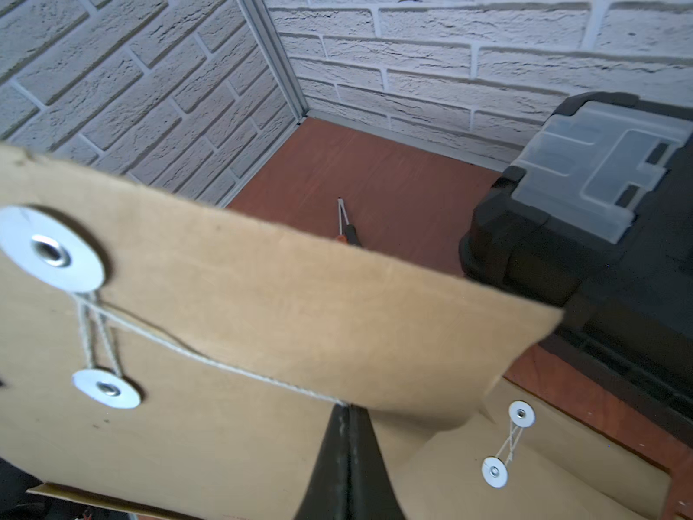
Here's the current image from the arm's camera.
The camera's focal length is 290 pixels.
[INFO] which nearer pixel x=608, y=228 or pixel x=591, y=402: Pixel x=608, y=228.
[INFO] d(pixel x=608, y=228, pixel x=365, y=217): 35 cm.
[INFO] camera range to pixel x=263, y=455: 13 cm.
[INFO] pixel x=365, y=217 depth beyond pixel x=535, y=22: 20 cm.
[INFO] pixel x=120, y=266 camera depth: 7 cm.
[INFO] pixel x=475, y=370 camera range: 7 cm.
